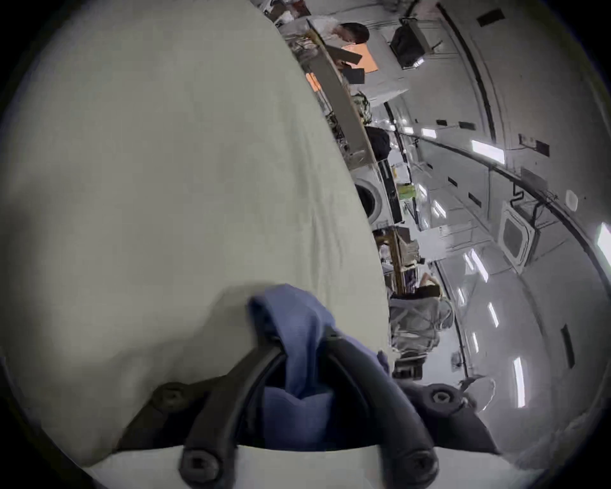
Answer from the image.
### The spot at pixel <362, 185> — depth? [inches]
52.2 in

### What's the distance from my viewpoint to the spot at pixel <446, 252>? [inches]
229.1 in

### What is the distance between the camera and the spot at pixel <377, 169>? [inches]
47.7 in

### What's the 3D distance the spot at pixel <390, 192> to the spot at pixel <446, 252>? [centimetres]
674.3 cm

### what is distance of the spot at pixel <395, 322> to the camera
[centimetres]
134.2 cm

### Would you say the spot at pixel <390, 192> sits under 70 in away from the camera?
Yep

